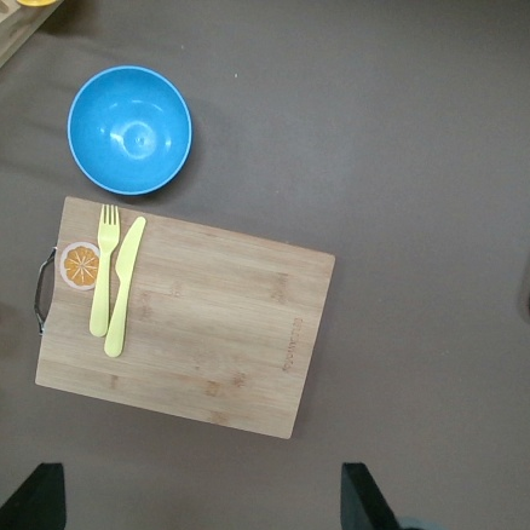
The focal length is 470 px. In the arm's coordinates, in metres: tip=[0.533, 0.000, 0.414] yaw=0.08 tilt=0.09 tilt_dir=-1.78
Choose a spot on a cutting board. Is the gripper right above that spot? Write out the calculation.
Cutting board: at (206, 327)
Going straight down, the gripper lands at: (233, 290)
Offset right in the picture ≈ -0.034 m
Offset up in the picture ≈ -0.044 m
Picture right, in the arm's axes = (cos(yaw), sin(yaw)) = (cos(0.08), sin(0.08)) = (0.997, 0.080)
Picture up, in the arm's axes = (-sin(yaw), cos(yaw)) = (-0.080, 0.997)
Move = offset right × picture right + offset up × picture up = -0.034 × (0.997, 0.080) + (-0.044) × (-0.080, 0.997) = (-0.030, -0.047) m
Target = tip + move = (0.533, 0.000) + (-0.030, -0.047) = (0.503, -0.047) m
Length of the move = √((-0.030)² + (-0.047)²) = 0.056 m
Lined up (within 0.02 m)? 0.056 ≥ 0.02, so no
